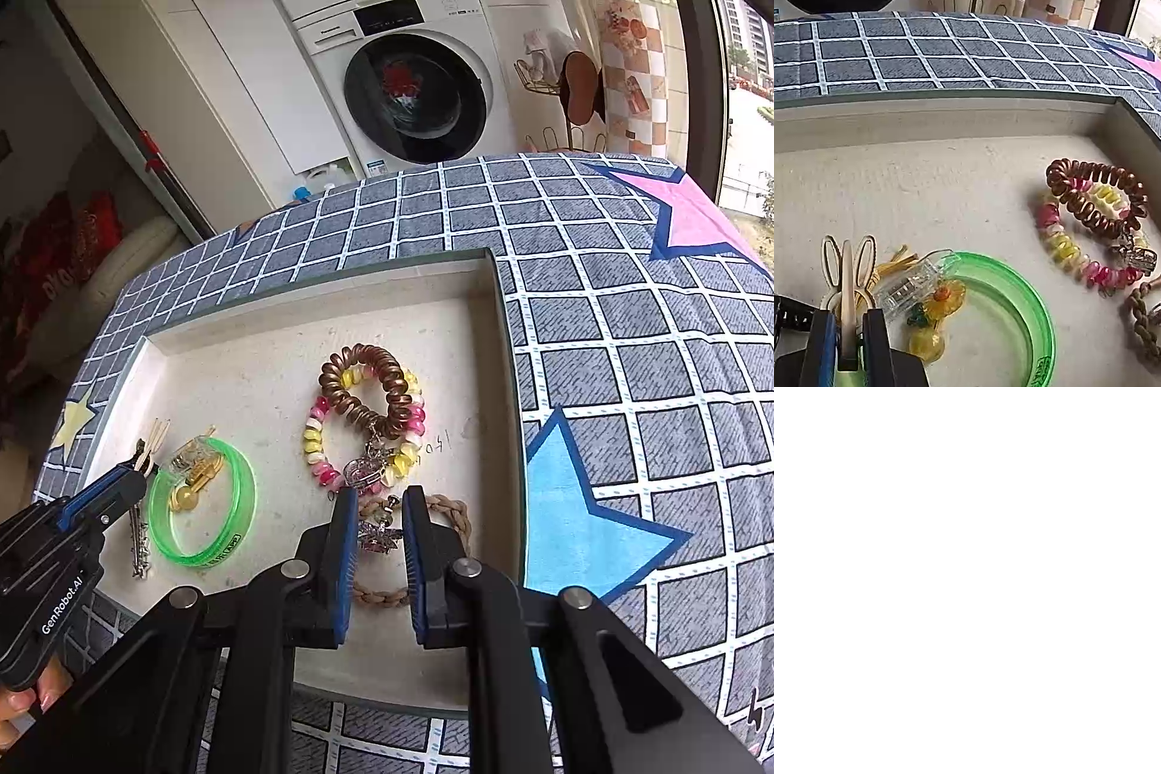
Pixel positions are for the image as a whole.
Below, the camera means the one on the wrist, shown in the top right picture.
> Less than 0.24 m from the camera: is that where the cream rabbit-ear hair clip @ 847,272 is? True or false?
True
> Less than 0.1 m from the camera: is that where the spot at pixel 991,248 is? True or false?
False
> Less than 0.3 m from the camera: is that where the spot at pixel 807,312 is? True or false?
True
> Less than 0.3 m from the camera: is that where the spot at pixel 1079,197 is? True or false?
True
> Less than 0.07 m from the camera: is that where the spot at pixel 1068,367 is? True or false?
False
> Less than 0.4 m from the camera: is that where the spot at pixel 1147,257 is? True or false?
True
